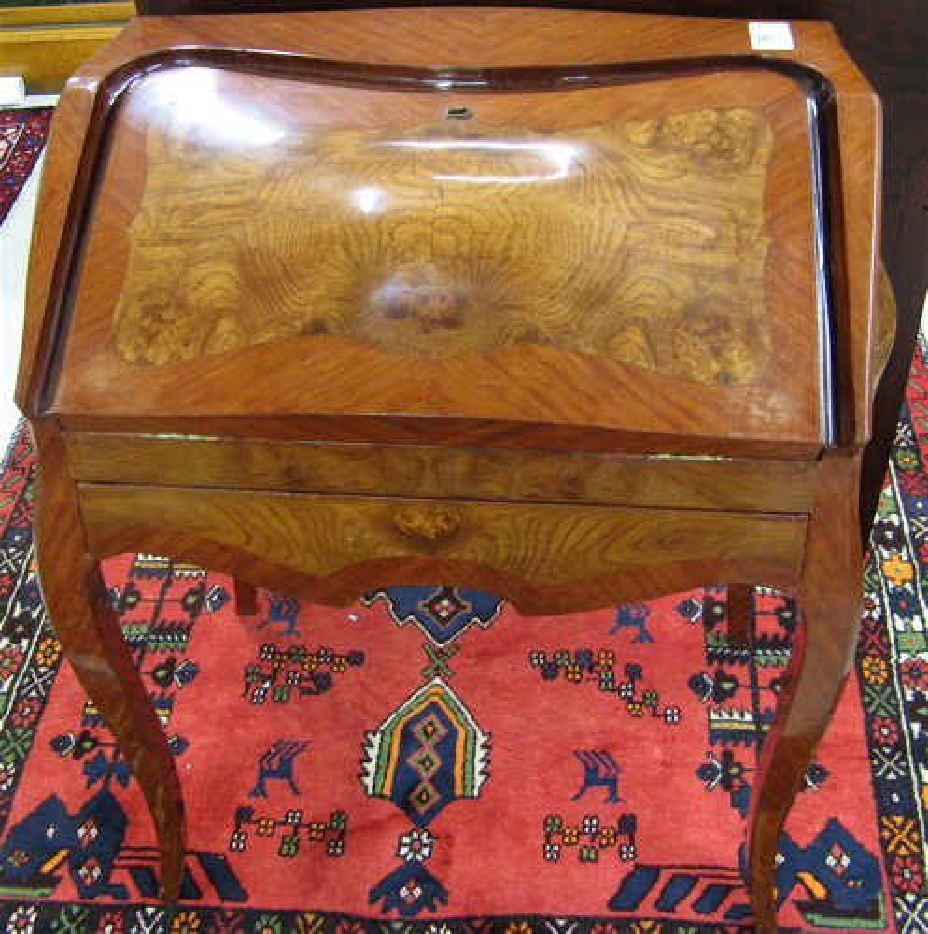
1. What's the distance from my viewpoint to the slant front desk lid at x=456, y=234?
around 5.0 ft
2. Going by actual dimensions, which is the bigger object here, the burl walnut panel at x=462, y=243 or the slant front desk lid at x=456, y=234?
the slant front desk lid
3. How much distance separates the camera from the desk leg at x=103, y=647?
around 5.3 ft
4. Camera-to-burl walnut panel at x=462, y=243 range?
around 5.0 ft
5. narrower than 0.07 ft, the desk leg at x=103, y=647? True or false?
false
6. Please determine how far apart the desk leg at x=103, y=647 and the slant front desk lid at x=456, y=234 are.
around 1.6 ft
